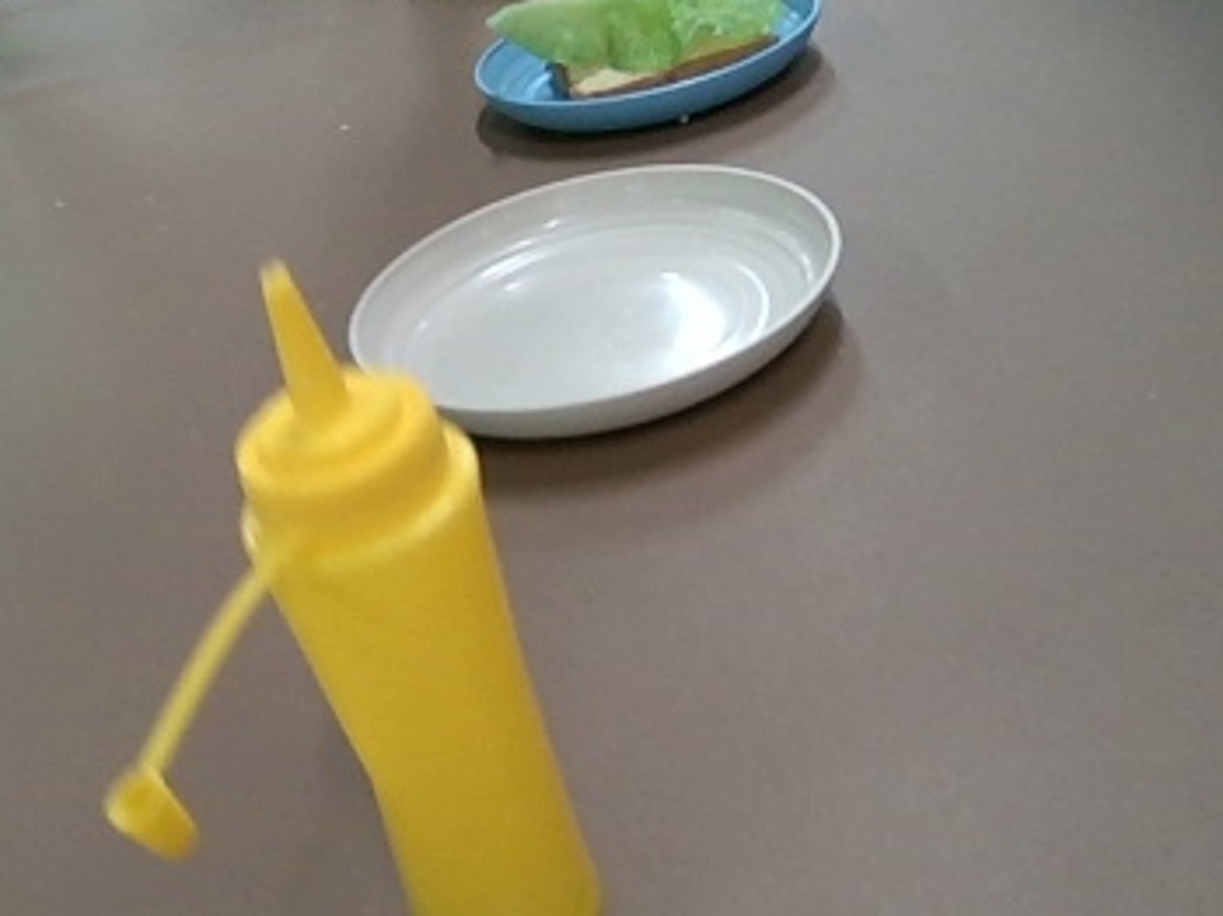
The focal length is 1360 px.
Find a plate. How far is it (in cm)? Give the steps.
Pixel: (595, 302)
Edge pixels: (361, 362), (839, 242)
Apparent size = √((839 − 361)² + (362 − 242)²) = 493 px
Physical size ≈ 19.3 cm
Depth = focal length × physical size ÷ apparent size = 1360 × 19.3 ÷ 493 = 53.2 cm
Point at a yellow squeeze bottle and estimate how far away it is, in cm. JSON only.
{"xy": [365, 494], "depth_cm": 24.0}
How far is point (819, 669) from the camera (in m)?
0.38
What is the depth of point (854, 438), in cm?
45.9
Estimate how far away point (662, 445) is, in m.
0.48
